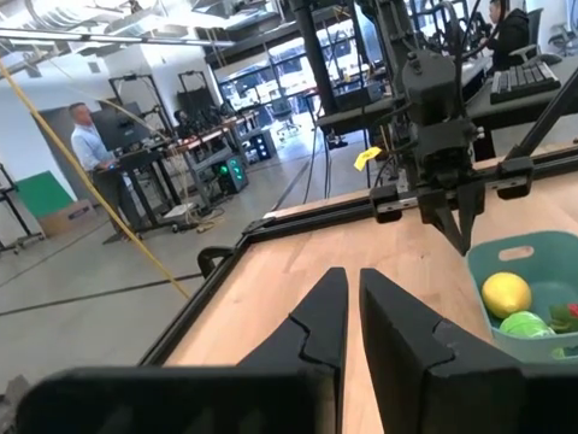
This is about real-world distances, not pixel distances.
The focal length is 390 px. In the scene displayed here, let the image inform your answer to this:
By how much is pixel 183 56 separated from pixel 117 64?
835 mm

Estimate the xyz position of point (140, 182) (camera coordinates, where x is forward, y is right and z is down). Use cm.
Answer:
(481.1, -176.8, -41.0)

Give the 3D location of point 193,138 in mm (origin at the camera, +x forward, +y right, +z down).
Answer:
(4789, -1138, -946)

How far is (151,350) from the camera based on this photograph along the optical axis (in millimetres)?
514

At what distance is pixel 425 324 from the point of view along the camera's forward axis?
0.070 m

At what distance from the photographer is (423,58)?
0.422m

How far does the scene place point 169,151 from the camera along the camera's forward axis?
4407 millimetres

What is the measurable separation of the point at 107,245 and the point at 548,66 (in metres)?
4.979

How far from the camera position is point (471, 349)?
0.198 ft

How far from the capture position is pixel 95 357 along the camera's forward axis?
2447mm

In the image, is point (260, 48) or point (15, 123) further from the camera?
point (15, 123)

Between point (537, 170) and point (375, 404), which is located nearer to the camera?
point (375, 404)

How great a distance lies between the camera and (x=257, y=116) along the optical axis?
522.2 centimetres

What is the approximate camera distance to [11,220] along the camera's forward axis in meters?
5.599

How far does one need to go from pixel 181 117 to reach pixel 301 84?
5.091 ft

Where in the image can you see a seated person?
(512, 39)

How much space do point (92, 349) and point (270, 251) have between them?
2.330 m

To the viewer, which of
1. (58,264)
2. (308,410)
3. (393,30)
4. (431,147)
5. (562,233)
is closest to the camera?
(308,410)
